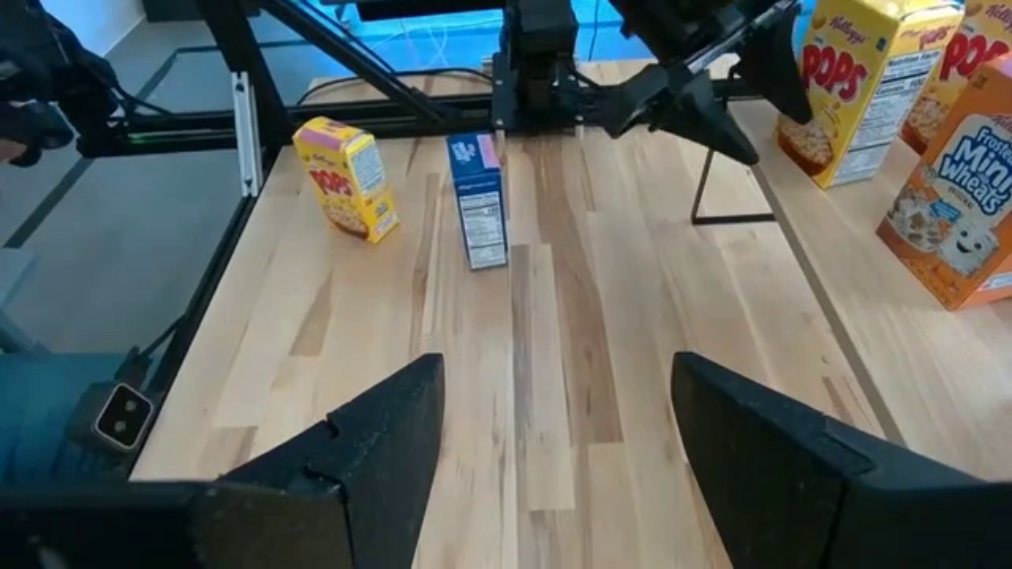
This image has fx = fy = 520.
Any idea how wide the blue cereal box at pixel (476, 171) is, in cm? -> Around 4.1 cm, I'd say.
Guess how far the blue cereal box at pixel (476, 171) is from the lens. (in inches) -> Approximately 18.0 in.
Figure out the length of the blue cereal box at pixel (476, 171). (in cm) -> It's 13.5 cm long.
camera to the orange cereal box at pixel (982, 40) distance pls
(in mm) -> 339 mm from the camera.
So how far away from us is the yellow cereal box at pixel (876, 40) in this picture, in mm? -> I'd say 309 mm.
